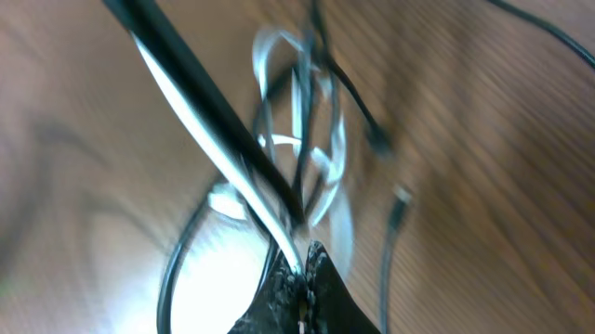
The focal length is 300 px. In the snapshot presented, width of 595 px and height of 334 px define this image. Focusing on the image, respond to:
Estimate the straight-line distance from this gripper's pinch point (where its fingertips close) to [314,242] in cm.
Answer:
12.3

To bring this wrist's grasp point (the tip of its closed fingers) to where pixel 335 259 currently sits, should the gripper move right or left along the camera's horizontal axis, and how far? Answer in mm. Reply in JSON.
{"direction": "right", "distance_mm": 29}

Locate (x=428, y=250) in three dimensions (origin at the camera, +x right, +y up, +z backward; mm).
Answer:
(91, -58, -204)

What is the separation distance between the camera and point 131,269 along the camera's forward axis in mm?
236

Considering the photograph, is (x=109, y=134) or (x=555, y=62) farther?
(x=109, y=134)

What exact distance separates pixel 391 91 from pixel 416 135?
3.9 cm

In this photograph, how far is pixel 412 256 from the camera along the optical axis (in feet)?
0.674

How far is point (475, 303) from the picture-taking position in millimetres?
194

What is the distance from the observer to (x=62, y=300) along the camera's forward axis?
0.789ft

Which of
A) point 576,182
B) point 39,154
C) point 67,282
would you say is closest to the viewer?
point 576,182

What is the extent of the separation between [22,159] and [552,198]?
42.6 cm

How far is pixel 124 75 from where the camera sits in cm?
27.0

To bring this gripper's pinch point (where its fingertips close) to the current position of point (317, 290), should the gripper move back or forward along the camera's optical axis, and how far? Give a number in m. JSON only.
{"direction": "back", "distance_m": 0.030}

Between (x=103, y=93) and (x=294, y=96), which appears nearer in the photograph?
(x=294, y=96)

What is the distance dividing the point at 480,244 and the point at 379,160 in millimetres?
87

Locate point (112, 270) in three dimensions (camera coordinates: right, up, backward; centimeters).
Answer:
(-14.6, -8.4, -23.8)

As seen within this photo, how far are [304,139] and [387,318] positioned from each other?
0.138 meters

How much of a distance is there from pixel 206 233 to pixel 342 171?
0.114m

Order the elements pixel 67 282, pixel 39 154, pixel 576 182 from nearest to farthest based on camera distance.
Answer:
pixel 576 182 < pixel 67 282 < pixel 39 154

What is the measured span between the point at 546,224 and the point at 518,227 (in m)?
0.017

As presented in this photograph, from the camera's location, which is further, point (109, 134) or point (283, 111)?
point (109, 134)

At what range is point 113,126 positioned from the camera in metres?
0.262

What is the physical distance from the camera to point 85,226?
249 mm

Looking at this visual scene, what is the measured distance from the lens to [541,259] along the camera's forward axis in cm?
19.3

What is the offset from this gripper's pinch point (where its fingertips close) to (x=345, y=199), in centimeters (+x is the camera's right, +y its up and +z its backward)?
(3.7, 1.1, -12.5)

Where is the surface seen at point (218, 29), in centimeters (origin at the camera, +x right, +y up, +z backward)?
(-6.7, 12.0, -26.3)

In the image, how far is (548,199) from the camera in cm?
19.8
